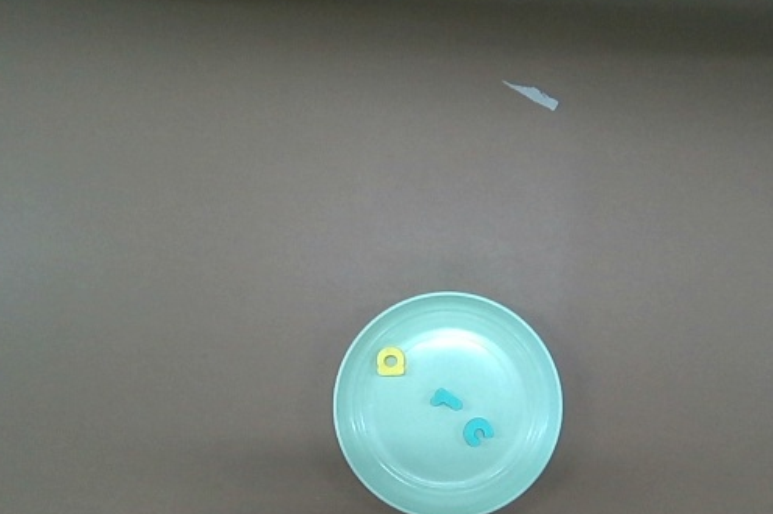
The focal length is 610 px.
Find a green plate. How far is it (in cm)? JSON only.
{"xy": [449, 438], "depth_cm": 53.9}
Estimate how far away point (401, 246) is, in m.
0.55
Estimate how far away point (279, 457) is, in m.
0.55
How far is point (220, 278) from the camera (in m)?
0.55
